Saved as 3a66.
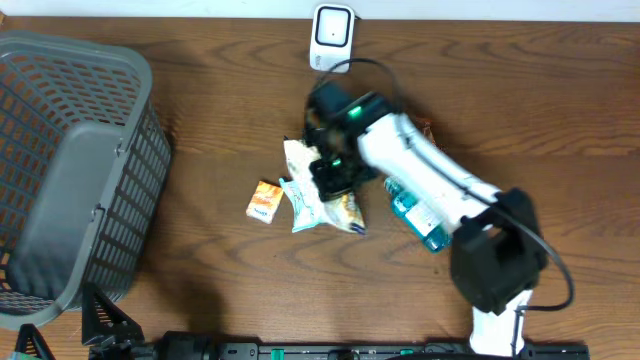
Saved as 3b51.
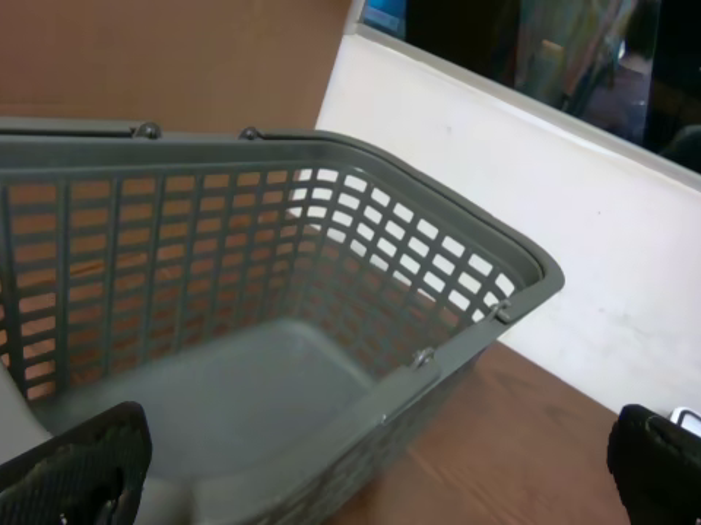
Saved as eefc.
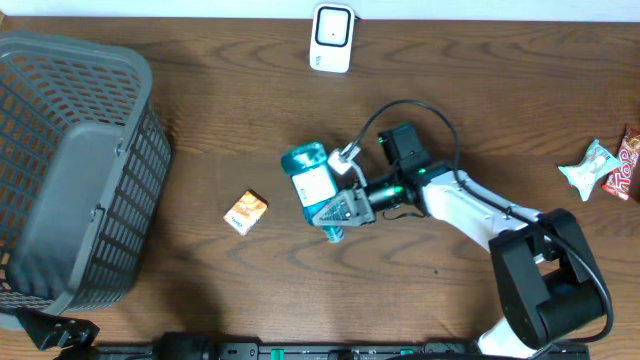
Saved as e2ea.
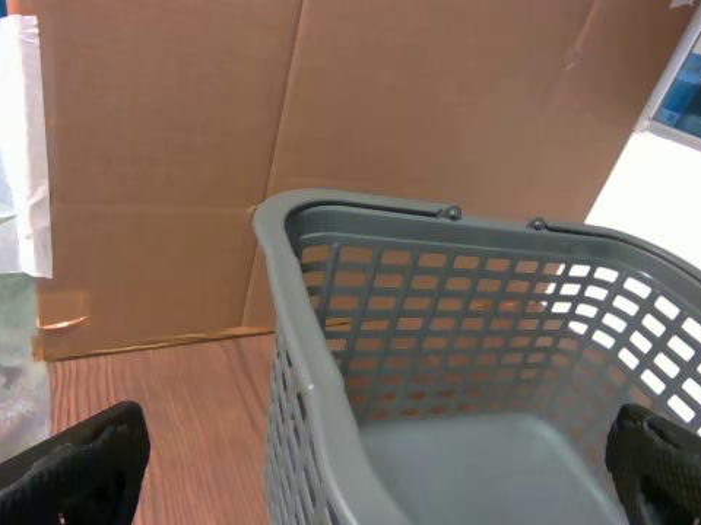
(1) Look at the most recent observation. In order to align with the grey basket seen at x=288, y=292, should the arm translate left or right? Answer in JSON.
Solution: {"estimate": "left"}
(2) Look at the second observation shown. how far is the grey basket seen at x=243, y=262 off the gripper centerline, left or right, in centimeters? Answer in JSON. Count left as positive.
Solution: {"left_cm": 14}
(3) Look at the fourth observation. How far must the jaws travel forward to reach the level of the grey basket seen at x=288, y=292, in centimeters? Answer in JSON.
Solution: {"estimate_cm": 13}
